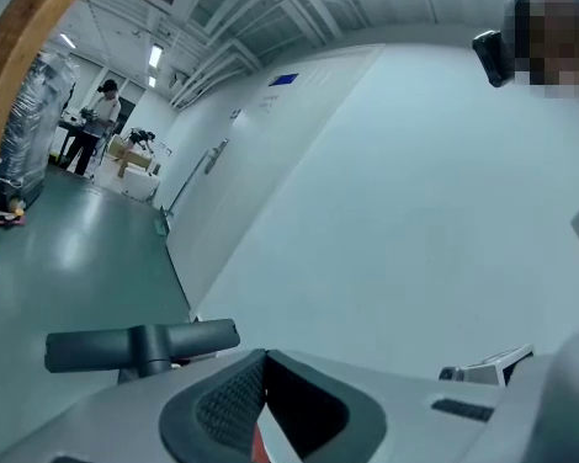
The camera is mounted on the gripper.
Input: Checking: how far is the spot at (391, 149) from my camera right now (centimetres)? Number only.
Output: 67.3
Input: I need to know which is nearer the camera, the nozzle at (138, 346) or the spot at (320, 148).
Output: nozzle at (138, 346)
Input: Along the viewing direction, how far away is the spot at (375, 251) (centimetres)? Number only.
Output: 58.1
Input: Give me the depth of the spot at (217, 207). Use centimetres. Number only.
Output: 121.1
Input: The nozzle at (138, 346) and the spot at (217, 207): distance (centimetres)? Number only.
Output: 115.5
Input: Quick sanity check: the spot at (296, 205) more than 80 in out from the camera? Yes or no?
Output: no
